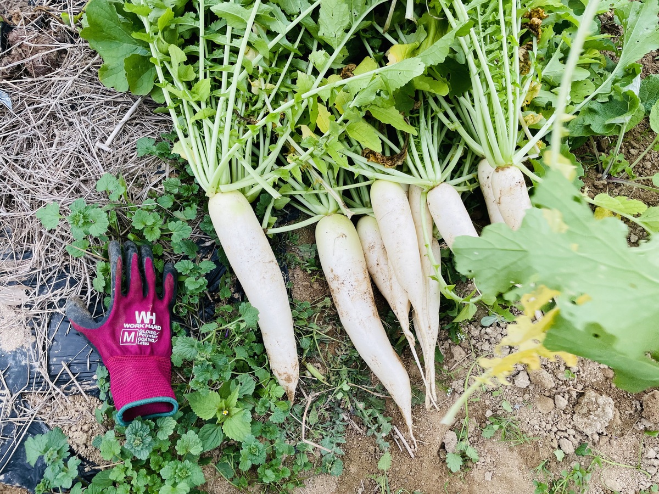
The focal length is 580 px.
Is the glove cuff more than 40 cm from where the picture was taken?
yes
Is the green radish leaf at pixel [391, 118] more than 100 cm from where the picture was taken?
no
Is the yellowing leaf at pixel [526, 339] more than 80 cm from where the picture was taken?
no
Is the withered leaf at pixel [387, 159] more than 200 cm from where the picture was taken?
no
